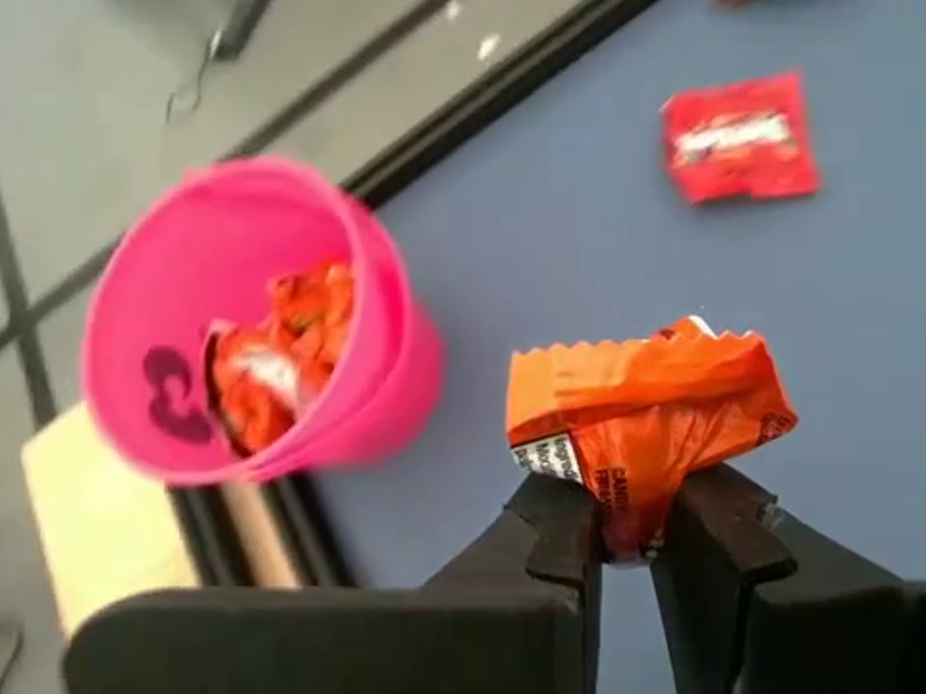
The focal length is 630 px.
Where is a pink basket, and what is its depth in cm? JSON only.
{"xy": [251, 220], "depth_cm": 32.0}
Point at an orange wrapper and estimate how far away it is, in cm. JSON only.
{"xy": [633, 411], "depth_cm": 8.6}
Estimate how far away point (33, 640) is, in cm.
140.5
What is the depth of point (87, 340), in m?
0.28
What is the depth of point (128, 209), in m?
1.71
